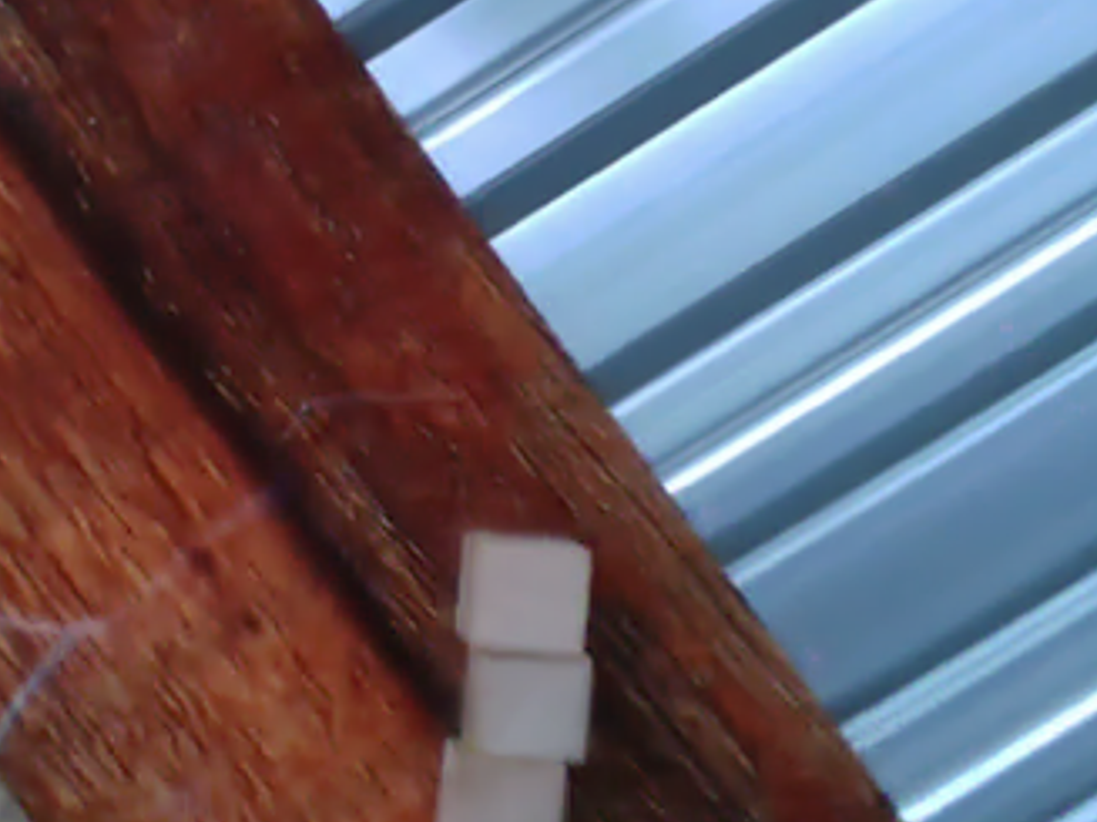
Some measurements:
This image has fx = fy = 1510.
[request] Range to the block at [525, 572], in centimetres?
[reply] I'd say 26.8 centimetres.
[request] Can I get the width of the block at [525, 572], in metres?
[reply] Somewhere near 0.023 metres.
